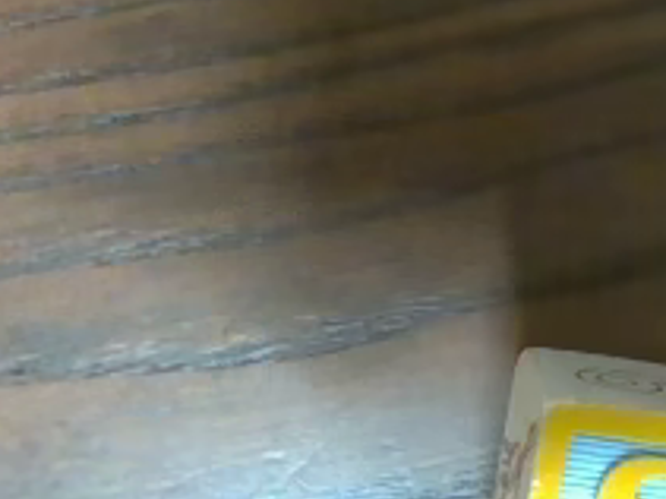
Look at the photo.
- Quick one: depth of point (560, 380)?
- ~12.3 cm.
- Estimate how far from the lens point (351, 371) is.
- ~14.5 cm.
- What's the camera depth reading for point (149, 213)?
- ~14.5 cm.
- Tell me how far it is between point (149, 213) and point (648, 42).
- ~7.2 cm.
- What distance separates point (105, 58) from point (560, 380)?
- ~7.3 cm.
